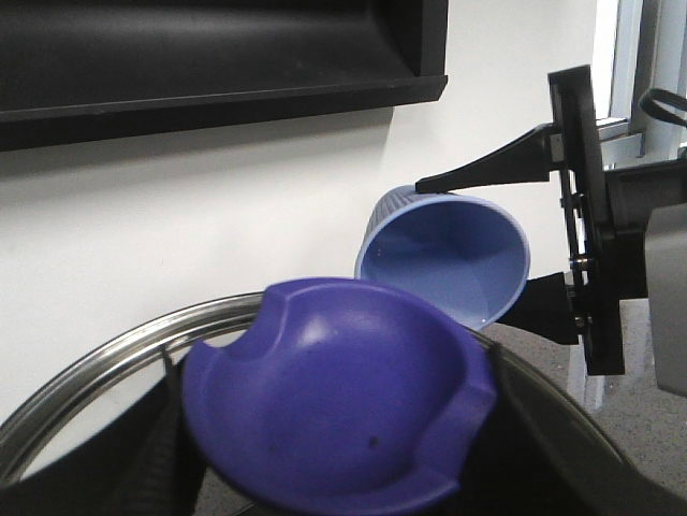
The camera's distance to the point at (469,131) comes out to 622 mm.
Relative to the point at (524,298), the point at (345,54) is further back by 161 mm.
The point at (135,20) sits 363 mm from the camera.
The depth of the point at (85,33) exceeds that of the point at (493,414) by 243 mm.
